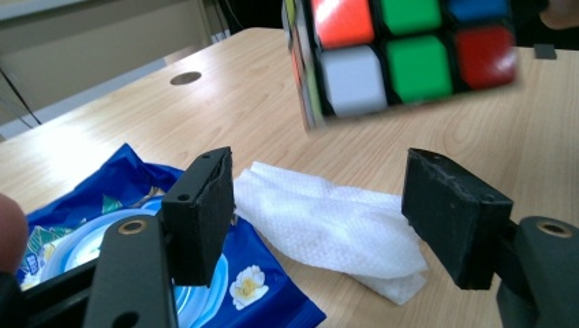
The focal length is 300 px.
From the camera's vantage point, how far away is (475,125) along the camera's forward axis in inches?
10.90

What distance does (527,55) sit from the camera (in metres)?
0.376

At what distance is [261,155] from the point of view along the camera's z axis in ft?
0.927

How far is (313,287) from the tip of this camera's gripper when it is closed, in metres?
0.090

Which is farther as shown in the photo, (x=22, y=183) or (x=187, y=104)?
(x=187, y=104)

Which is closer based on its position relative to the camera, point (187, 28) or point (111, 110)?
point (111, 110)

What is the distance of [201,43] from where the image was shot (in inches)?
71.74

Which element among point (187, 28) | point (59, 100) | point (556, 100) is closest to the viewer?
point (556, 100)

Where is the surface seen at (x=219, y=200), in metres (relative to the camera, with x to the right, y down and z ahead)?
(-0.021, 0.011, 0.088)

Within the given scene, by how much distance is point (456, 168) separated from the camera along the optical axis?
86mm

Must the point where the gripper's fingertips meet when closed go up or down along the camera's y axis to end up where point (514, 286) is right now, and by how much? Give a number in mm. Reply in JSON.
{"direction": "down", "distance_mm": 19}

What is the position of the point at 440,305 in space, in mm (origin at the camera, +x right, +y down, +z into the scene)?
(81, 76, 159)

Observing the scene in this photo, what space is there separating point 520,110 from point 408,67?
0.872ft

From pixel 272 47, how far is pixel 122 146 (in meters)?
0.356

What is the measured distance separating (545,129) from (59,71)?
5.438 ft

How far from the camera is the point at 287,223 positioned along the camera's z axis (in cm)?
20.0

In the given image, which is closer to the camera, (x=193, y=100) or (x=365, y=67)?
(x=365, y=67)

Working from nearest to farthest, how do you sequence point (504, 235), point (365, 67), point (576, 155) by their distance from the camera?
1. point (504, 235)
2. point (365, 67)
3. point (576, 155)

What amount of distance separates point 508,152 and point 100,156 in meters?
0.392

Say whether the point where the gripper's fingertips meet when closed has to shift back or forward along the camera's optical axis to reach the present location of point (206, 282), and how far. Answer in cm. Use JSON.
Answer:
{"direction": "back", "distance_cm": 3.6}

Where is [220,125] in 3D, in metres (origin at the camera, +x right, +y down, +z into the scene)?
(-0.078, -0.044, 0.336)

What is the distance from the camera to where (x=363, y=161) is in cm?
25.7

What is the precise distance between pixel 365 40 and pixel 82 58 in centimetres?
164.8

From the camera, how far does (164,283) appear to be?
0.173 feet

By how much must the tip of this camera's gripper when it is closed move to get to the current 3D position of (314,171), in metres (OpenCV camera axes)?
(0.012, -0.001, 0.141)

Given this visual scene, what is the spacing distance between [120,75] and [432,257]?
5.593 ft

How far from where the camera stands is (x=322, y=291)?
0.173 metres
